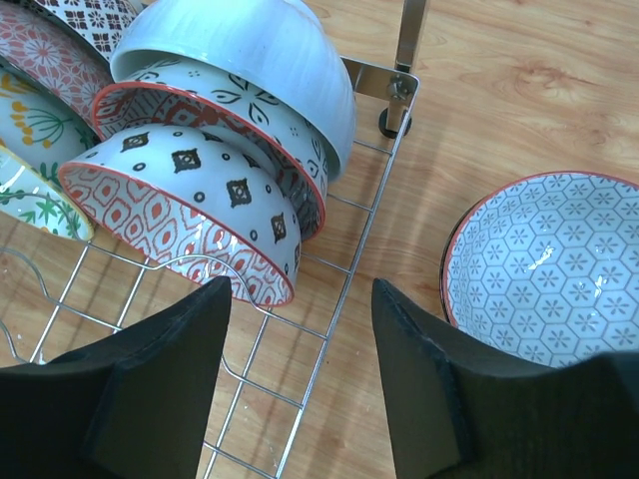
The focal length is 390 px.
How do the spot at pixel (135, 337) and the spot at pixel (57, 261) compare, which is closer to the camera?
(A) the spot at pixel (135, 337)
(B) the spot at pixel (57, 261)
(A) the spot at pixel (135, 337)

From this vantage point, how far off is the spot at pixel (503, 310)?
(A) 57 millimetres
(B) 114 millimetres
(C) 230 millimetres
(C) 230 millimetres

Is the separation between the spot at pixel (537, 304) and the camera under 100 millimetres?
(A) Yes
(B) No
(B) No

